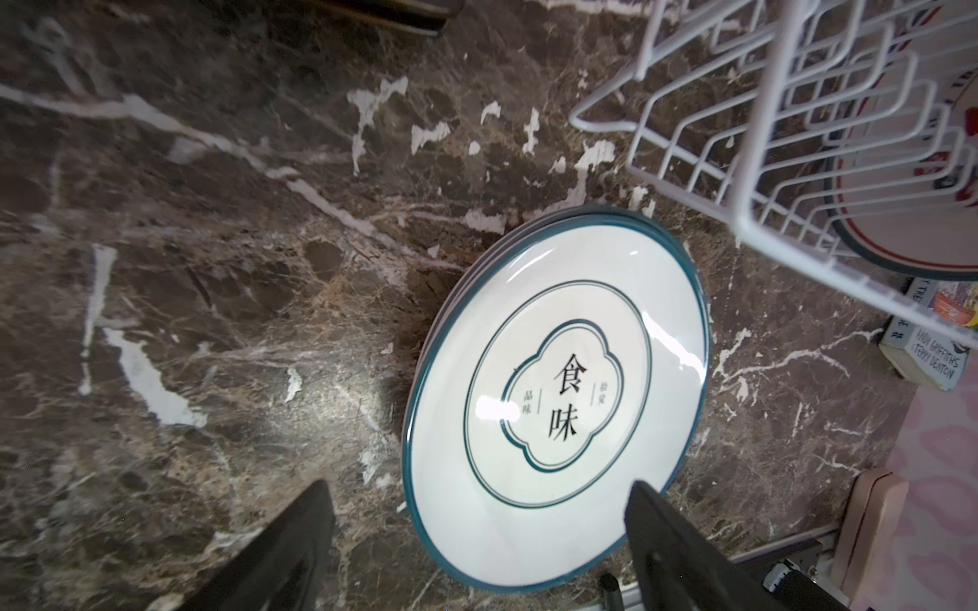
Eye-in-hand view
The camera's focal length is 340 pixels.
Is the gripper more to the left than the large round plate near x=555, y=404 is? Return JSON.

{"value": true}

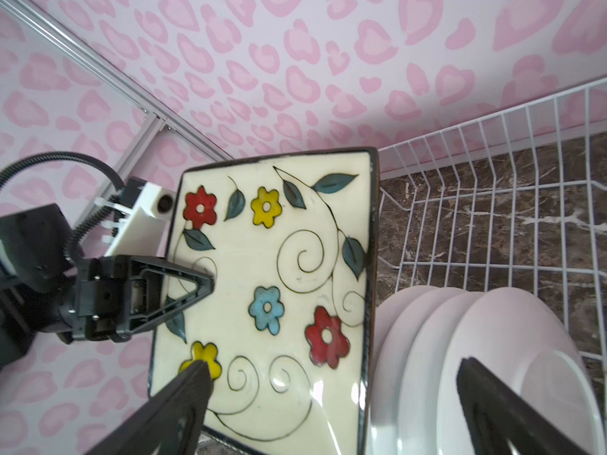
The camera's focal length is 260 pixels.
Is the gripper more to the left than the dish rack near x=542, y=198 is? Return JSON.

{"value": true}

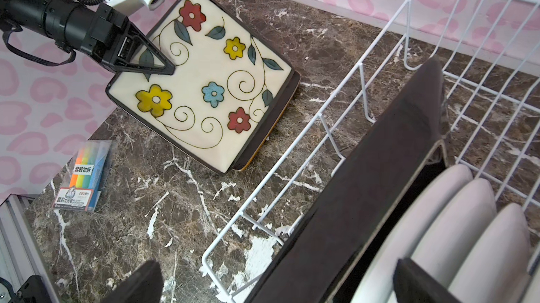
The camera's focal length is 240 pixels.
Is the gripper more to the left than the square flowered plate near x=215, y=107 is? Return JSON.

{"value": false}

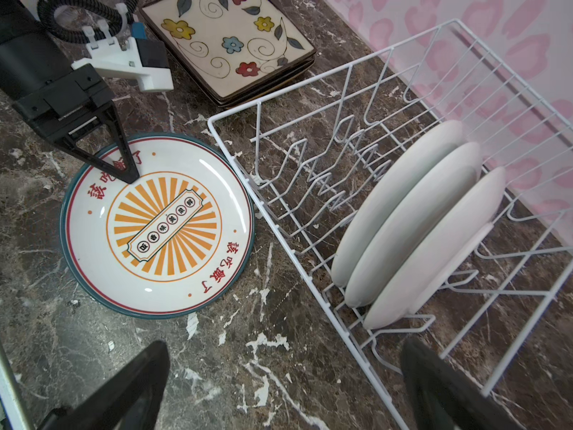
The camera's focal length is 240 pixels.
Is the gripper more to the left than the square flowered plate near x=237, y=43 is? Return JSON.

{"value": false}

